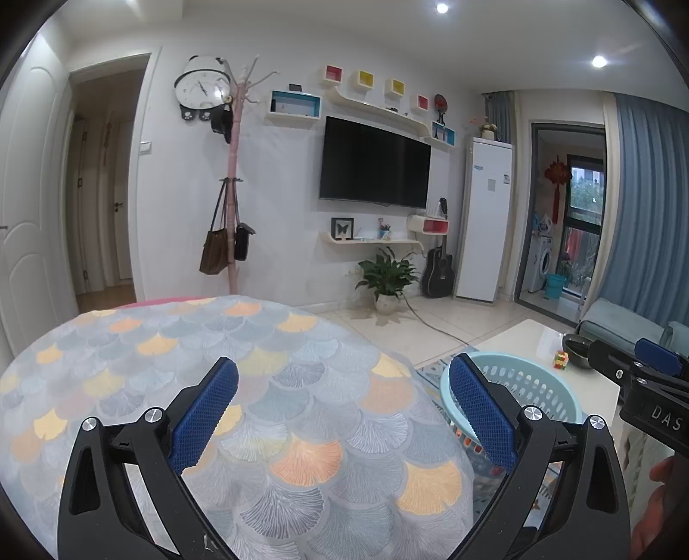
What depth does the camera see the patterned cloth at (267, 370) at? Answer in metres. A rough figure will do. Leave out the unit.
0.3
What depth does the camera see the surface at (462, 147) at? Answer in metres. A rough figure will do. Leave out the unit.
2.5
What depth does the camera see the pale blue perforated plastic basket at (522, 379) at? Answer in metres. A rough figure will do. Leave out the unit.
0.4
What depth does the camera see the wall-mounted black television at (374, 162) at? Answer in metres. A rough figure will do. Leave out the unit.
2.0
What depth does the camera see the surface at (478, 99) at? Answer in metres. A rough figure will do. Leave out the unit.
2.4
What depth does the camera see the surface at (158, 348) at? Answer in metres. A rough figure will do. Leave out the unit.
0.3
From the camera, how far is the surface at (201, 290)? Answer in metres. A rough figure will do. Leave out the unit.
1.7
